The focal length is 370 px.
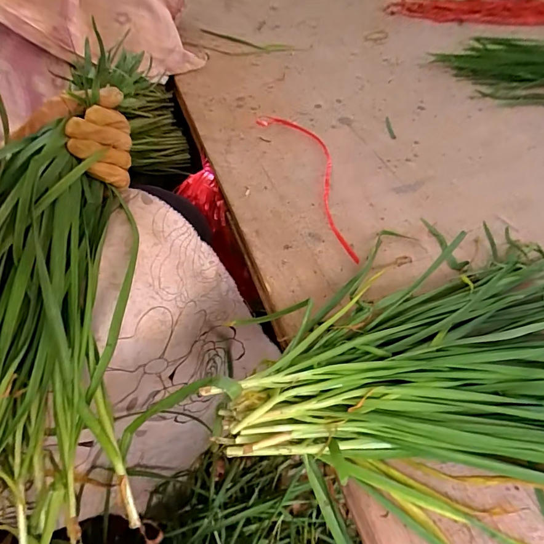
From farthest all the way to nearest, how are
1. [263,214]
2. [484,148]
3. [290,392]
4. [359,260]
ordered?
[484,148] → [263,214] → [359,260] → [290,392]

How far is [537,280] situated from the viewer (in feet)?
1.066

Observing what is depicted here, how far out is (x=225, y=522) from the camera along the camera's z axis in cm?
49.7

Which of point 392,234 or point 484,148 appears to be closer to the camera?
point 392,234

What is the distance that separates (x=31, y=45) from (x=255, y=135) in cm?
33.9

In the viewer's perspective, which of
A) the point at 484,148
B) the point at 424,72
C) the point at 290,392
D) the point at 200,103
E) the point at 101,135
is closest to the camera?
the point at 290,392

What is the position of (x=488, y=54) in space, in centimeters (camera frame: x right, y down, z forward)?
(35.9, -36.1, 61.2)

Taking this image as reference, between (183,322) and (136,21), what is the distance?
46.7 cm

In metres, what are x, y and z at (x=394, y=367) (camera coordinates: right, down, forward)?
(0.081, 0.063, 0.244)

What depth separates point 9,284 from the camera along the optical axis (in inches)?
9.94

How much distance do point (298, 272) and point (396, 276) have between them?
0.094 metres

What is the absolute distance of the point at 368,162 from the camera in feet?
1.499

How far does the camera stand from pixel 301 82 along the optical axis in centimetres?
57.4

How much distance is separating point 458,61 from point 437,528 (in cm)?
68.5

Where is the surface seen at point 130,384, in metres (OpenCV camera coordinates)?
(-0.140, 0.112, 0.364)

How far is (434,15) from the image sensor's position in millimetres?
775

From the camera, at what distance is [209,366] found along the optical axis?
0.454 metres

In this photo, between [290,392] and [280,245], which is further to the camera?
[280,245]

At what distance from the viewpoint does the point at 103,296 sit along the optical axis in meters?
0.307

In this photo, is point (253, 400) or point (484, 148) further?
point (484, 148)

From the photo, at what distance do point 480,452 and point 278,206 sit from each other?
0.949ft

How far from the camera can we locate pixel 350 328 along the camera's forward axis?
26.9 cm

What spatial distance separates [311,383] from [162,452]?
35.0 centimetres
